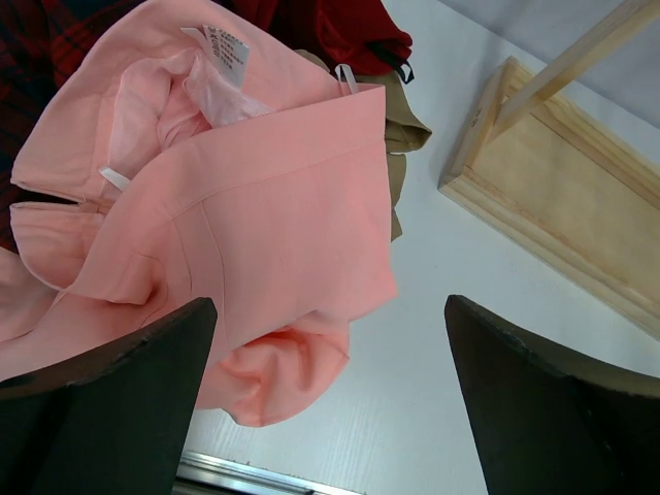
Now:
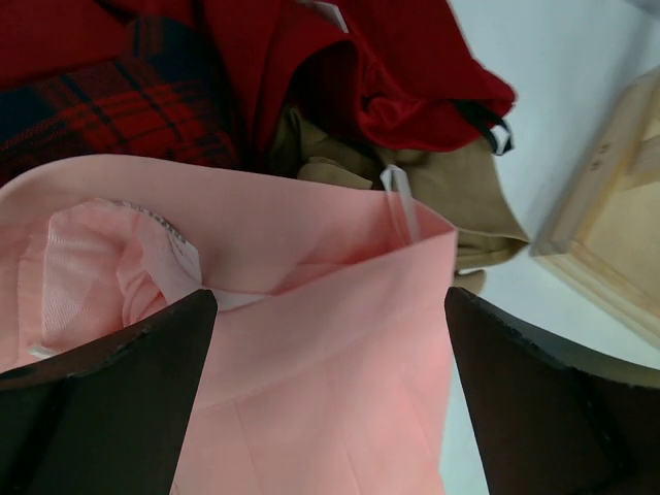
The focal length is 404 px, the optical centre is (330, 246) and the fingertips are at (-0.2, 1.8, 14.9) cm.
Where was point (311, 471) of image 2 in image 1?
[307, 243]
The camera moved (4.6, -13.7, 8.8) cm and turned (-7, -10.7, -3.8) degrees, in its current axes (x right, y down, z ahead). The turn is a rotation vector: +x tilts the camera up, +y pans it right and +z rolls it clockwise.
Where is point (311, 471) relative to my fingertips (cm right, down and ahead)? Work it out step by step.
In image 1: (307, 243)
Lens distortion: small
With the camera's turn undone = (307, 243) rotated by (7, 10.7, 3.8) degrees = (385, 194)
Disparity in y = 194 - 471 = -277 px
Pixels from centre = 194 - 246 = -52 px
Depth = (focal length * move down - pixels from centre * move ahead) / disparity = (404 * (-13.7) - (-52) * 8.8) / (-277) = (-5534.8 - (-457.6)) / (-277) = -5077.2 / (-277) = 18.3 cm
Right of the camera = (x - centre x) * depth / focal length = (311 - 330) * 18.3 / 404 = -0.9 cm
Down from the camera = (y - centre y) * depth / focal length = (471 - 246) * 18.3 / 404 = 10.2 cm
From the fingertips = (right, down, depth) - fingertips = (-0.9, 10.2, 18.3) - (-0.2, 1.8, 14.9) = (-0.7, 8.4, 3.4) cm
Between the fingers? no
